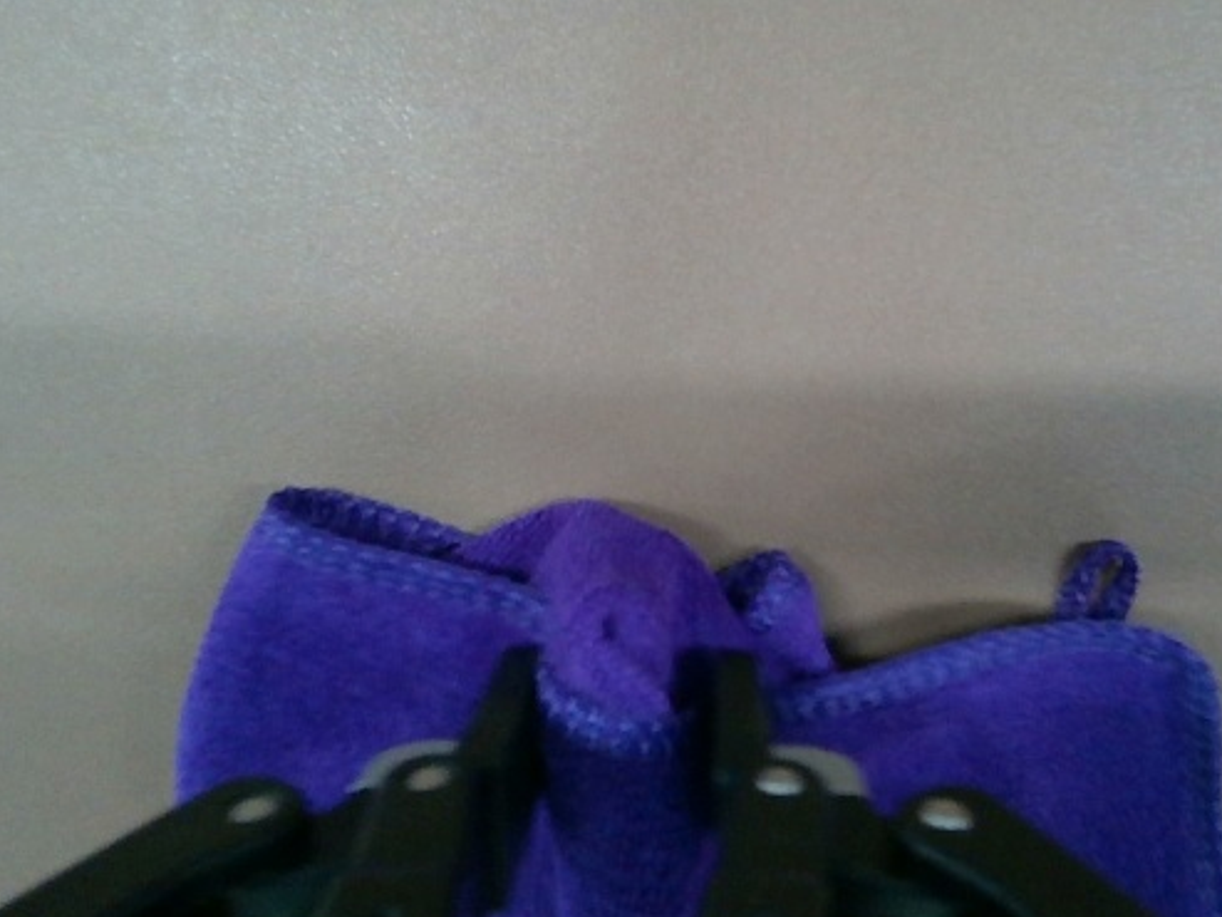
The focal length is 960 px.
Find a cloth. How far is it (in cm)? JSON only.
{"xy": [368, 615], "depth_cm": 15.0}
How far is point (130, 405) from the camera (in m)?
0.17
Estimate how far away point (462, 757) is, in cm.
12.3
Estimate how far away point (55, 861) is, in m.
0.18
